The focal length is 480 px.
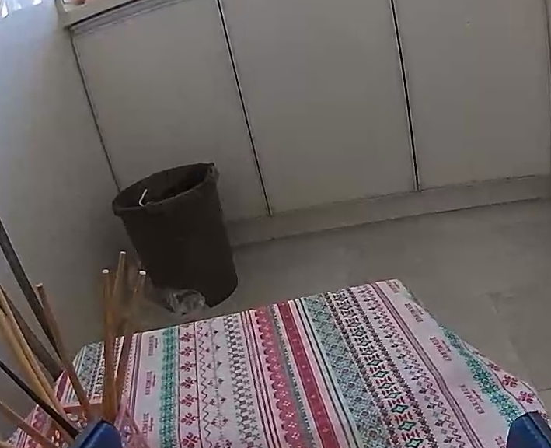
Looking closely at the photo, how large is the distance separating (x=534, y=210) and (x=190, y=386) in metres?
1.10

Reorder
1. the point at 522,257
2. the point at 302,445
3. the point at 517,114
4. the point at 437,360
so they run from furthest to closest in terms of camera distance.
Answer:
the point at 517,114 → the point at 522,257 → the point at 437,360 → the point at 302,445

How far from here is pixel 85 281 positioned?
41.58 inches

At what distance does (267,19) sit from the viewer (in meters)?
1.09

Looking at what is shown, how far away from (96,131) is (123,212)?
1.076ft

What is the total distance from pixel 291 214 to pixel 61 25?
0.82 m

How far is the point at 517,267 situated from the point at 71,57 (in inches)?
48.43

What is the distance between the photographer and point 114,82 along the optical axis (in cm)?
118.1

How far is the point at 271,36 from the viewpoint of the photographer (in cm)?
111.1

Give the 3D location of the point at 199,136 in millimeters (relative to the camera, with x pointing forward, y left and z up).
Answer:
(1232, 199, 230)

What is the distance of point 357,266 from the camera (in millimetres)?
1165

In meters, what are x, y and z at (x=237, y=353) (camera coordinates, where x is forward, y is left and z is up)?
(0.529, 0.044, -0.146)

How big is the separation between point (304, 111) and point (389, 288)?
0.71m

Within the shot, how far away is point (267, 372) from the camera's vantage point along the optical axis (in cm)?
48.6

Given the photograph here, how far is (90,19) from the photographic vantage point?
3.646 feet

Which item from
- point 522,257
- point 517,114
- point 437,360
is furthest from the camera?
point 517,114

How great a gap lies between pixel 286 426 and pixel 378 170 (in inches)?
36.70

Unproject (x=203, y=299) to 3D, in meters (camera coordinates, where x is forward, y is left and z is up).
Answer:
(1.036, 0.160, -0.164)

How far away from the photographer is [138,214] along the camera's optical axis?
102.7 cm

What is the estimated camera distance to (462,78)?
110.9 cm

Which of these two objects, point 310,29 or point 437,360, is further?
point 310,29

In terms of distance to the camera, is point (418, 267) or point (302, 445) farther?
point (418, 267)

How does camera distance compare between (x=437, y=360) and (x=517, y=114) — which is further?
(x=517, y=114)
